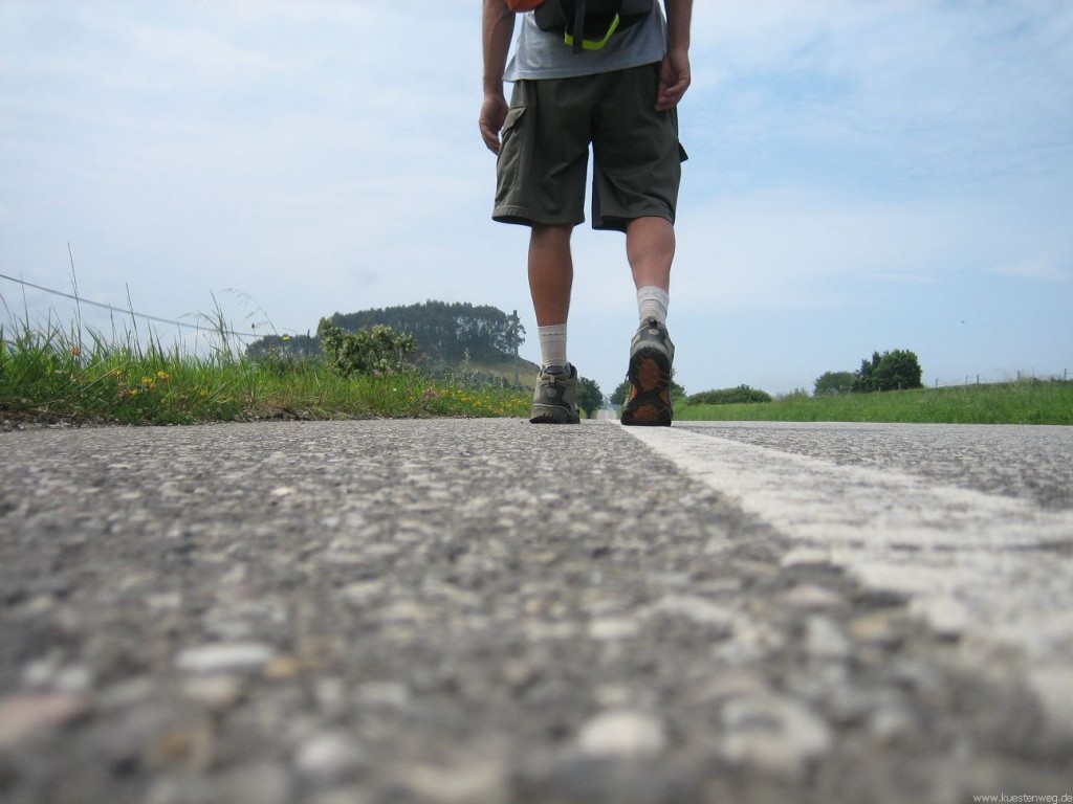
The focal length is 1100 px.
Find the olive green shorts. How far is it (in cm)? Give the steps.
Pixel: (567, 142)
Edge pixels: (498, 166), (676, 136)
Size in the image = sqrt((676 - 498)^2 + (166 - 136)^2) = 181 px
Real size: about 43.1 cm
Distance = focal length * real size / size in the image = 1100 * 43.1 / 181 = 261.9 cm
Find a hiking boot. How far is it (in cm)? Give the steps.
Pixel: (650, 377)
Edge pixels: (647, 426), (654, 318)
Size in the image = sqrt((654 - 647)^2 + (426 - 318)^2) = 108 px
Real size: about 23.9 cm
Distance = focal length * real size / size in the image = 1100 * 23.9 / 108 = 243.4 cm
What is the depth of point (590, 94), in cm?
258.7
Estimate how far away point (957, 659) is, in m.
1.036
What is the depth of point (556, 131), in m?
2.627
